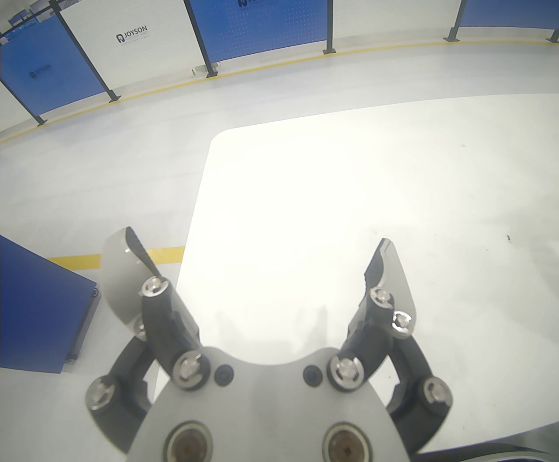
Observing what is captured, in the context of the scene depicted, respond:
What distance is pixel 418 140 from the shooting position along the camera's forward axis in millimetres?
407

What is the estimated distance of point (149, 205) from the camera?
143.5 centimetres

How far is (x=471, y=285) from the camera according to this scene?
246 mm

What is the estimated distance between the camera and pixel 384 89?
1.857 m

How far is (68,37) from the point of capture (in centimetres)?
215.5

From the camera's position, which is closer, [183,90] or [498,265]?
[498,265]

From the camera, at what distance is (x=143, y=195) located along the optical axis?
151.1cm

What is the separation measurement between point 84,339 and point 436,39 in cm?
436.6

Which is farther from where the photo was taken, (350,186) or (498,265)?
(350,186)

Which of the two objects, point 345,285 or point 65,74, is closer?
point 345,285

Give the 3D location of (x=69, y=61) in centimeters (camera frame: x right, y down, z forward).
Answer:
(-259.2, -217.2, 238.1)

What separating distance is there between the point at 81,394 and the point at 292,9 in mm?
3588

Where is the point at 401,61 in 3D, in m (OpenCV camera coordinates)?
(1.407, -1.853, 2.151)

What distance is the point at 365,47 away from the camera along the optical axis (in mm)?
2456

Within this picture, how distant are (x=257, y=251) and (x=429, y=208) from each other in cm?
27.4

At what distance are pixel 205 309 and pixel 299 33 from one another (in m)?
3.228

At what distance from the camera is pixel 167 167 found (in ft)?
5.438

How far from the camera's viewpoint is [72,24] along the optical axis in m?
2.047

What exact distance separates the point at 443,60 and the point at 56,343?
386.7 centimetres

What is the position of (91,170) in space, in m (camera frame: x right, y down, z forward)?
(-1.658, -0.557, 1.844)

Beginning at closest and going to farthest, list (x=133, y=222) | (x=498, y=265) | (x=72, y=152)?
(x=498, y=265), (x=133, y=222), (x=72, y=152)

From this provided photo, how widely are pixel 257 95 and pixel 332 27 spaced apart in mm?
1290

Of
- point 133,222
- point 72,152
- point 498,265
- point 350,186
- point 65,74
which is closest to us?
point 498,265
